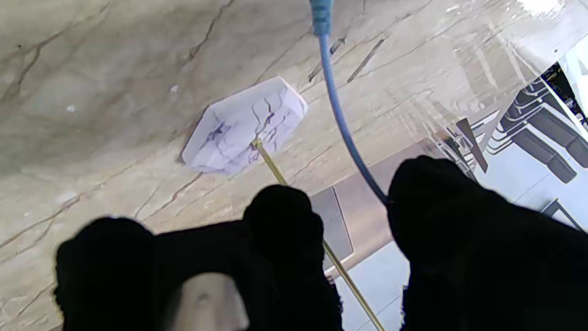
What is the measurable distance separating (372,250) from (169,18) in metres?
0.577

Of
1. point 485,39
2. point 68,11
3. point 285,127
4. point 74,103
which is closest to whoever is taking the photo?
point 68,11

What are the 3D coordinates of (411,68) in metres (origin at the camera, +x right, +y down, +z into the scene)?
(0.120, -0.097, 0.399)

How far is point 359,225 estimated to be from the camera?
2.249ft

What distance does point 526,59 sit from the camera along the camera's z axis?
0.678 metres

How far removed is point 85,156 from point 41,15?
0.309ft

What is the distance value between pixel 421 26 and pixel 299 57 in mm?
129

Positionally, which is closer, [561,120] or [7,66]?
[7,66]

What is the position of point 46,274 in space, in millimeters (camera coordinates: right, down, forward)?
(-197, 88, 317)

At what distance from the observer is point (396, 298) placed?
65.3cm

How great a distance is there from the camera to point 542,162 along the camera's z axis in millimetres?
1069

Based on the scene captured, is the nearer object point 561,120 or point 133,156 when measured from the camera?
point 133,156

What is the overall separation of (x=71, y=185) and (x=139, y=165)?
0.040 m

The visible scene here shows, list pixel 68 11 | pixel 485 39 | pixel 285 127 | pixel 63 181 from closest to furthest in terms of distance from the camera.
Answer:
pixel 68 11 < pixel 63 181 < pixel 285 127 < pixel 485 39

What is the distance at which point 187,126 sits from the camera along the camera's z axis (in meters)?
0.256

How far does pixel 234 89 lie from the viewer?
25.1cm

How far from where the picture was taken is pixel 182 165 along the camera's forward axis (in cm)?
29.5

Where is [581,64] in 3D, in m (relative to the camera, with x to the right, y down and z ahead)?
(2.582, -0.902, 3.428)

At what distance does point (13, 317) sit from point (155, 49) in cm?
30.9

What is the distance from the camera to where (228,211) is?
0.447 metres

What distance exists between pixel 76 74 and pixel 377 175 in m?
0.619

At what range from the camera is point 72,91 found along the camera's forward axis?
18.1cm
